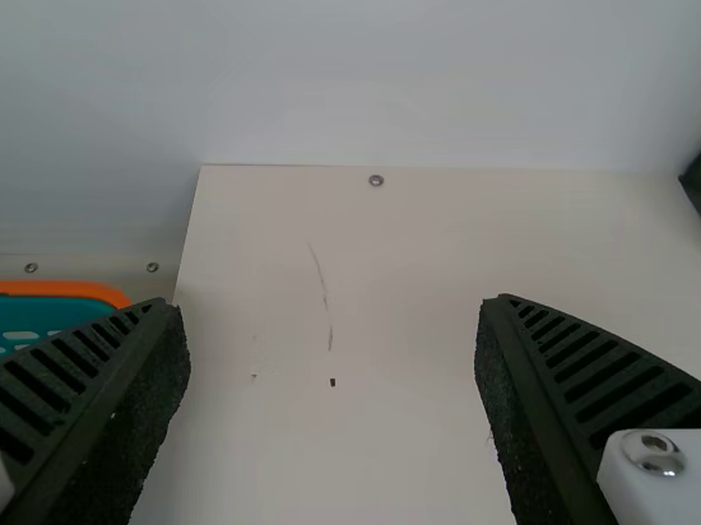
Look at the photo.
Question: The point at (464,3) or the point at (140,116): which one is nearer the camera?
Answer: The point at (464,3)

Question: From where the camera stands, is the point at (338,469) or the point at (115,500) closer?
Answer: The point at (115,500)

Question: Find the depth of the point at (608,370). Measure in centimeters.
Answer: About 8 cm

